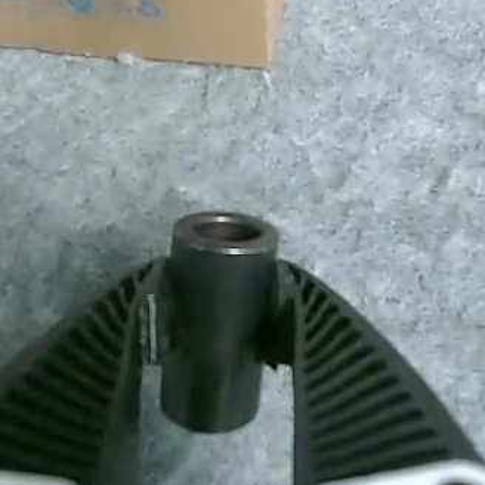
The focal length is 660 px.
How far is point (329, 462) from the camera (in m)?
0.081
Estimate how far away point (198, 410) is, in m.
0.122
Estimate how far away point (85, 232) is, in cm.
19.6
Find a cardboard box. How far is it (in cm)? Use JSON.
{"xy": [46, 2], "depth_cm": 21.5}
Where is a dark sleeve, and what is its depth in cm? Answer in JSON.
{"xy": [218, 308], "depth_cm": 11.8}
